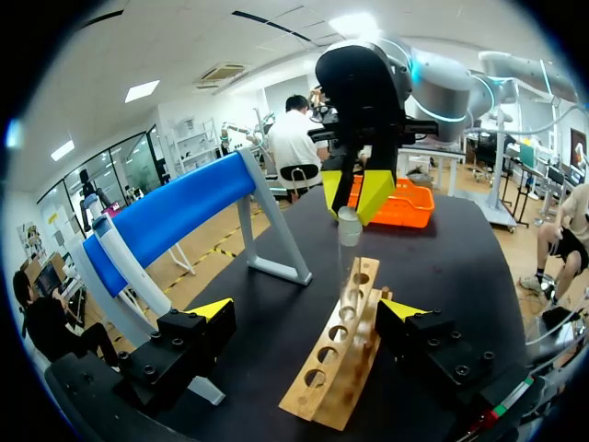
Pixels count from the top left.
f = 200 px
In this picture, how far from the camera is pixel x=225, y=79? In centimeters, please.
325.8 cm

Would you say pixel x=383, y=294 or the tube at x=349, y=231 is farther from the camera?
pixel x=383, y=294

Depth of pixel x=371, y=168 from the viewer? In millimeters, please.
135 mm

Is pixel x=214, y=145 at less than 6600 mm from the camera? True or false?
true

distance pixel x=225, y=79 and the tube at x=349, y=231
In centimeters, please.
503.2 cm

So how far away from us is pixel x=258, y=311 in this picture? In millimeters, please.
341 mm

